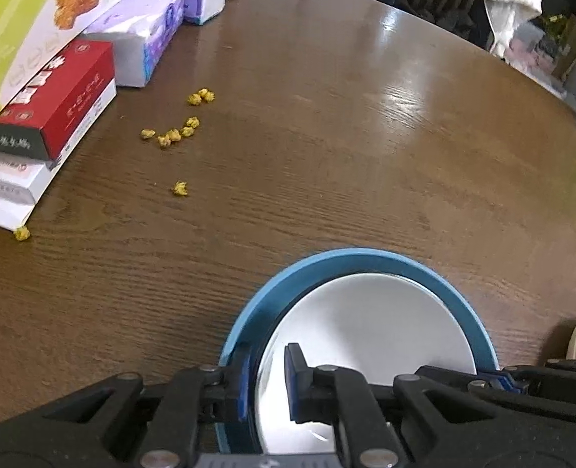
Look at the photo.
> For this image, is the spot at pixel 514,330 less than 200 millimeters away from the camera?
nope
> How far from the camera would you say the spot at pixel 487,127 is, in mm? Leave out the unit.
453
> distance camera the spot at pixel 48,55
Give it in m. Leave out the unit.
0.228
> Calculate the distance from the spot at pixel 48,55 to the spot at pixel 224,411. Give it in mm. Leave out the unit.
292
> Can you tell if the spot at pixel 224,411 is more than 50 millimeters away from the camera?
yep
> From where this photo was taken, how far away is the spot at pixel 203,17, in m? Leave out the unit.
0.399
